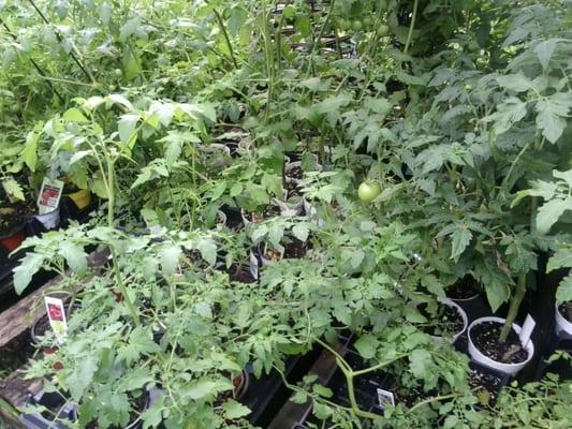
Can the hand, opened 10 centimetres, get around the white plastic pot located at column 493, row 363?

no

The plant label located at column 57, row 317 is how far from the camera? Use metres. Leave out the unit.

1.826

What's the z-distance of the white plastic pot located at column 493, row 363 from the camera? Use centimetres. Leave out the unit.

187.4

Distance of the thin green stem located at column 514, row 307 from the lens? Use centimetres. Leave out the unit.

190.7

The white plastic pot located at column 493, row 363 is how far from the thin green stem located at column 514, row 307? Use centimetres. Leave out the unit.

14.9

